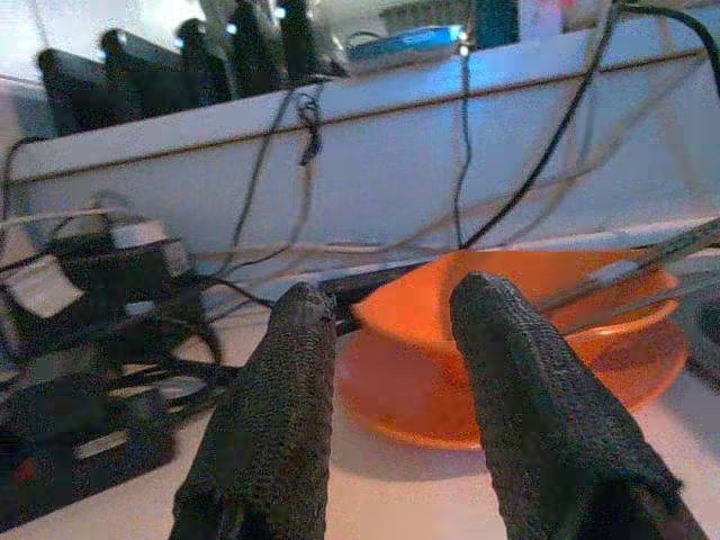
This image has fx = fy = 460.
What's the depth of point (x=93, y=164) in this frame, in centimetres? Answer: 50.6 centimetres
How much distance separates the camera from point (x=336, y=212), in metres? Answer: 0.490 metres
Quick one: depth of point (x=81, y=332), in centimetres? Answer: 41.6 centimetres
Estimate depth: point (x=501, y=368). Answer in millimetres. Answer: 74 millimetres
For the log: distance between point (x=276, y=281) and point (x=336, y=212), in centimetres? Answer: 10.7 centimetres
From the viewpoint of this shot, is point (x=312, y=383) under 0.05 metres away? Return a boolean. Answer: false
